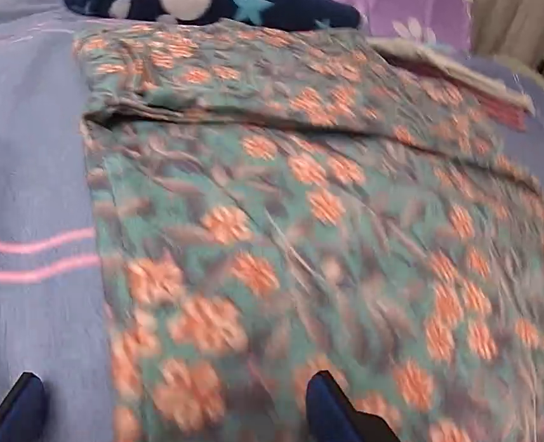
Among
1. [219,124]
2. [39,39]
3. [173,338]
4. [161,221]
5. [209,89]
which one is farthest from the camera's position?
[39,39]

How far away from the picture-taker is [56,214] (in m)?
0.136

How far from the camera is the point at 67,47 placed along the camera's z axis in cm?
26.9

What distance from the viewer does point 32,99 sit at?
0.651 feet

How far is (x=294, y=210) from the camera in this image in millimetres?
168

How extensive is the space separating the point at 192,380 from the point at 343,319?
0.195 feet

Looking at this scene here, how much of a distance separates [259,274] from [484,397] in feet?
0.348

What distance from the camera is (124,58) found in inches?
8.84

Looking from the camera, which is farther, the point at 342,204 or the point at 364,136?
the point at 364,136

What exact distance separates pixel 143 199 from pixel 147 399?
0.079 meters

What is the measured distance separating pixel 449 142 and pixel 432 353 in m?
0.221

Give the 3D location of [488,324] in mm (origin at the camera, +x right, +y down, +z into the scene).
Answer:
(108, 44, 163)

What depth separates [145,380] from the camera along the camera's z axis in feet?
0.321

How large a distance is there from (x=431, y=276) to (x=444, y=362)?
4.3 cm

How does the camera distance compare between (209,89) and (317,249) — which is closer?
(317,249)

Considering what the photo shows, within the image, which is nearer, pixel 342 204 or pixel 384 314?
pixel 384 314

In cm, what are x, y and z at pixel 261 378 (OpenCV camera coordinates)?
(-0.2, 4.6, 10.9)

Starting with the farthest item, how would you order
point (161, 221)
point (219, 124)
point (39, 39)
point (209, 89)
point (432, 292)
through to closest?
point (39, 39)
point (209, 89)
point (219, 124)
point (432, 292)
point (161, 221)

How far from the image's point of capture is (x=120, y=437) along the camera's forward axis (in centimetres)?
8.5

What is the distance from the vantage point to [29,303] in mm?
106

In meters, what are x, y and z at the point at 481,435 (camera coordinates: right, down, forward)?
(0.085, 0.074, 0.116)

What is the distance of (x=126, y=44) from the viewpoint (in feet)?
0.824

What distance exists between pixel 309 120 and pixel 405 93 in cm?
21.8
